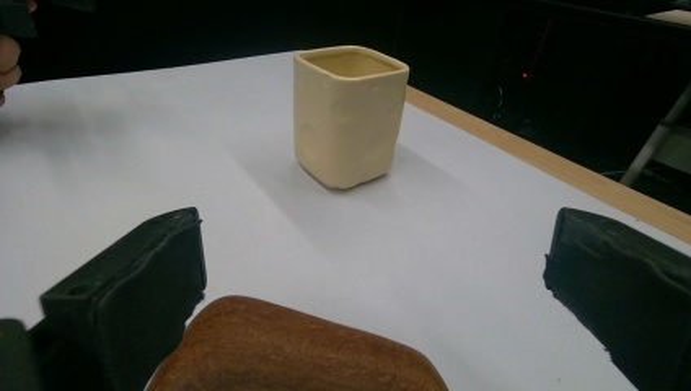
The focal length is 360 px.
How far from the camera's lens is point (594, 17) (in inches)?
35.65

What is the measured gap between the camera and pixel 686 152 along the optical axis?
1270mm

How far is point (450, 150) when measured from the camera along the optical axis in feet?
1.370

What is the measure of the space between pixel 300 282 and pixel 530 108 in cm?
197.0

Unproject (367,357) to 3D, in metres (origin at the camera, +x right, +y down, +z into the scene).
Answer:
(0.011, 0.076, 0.165)

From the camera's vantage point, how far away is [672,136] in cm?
127.6

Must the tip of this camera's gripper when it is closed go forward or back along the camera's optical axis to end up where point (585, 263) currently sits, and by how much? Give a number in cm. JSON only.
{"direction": "back", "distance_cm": 3.7}

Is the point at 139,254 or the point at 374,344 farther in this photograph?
the point at 374,344

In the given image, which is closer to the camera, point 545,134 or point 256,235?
point 256,235

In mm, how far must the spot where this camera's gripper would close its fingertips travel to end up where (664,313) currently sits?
71

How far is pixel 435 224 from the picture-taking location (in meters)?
0.309

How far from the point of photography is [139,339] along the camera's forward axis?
64 mm

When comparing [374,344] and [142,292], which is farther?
[374,344]

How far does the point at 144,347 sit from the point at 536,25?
2.137m

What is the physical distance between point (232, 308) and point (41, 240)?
0.628 ft

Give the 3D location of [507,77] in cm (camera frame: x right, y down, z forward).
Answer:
(83.8, -60.7, 181.6)

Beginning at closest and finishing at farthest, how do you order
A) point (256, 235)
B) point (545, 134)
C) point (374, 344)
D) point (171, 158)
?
point (374, 344)
point (256, 235)
point (171, 158)
point (545, 134)

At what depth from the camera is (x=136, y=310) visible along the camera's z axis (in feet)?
0.206

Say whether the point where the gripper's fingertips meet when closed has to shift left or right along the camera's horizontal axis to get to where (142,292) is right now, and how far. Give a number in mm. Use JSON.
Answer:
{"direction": "left", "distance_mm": 46}

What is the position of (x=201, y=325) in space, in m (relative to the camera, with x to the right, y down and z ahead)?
(-0.067, 0.061, 0.165)

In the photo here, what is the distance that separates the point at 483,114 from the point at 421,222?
1.682 meters

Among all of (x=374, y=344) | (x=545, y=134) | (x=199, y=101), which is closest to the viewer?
(x=374, y=344)

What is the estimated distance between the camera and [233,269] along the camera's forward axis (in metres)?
0.252

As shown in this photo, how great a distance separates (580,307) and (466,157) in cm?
35.1

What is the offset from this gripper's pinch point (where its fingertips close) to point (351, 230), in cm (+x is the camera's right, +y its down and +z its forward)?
(-0.4, 2.3, 18.3)

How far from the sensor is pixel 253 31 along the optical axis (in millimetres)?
931

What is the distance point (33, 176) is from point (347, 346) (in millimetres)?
332
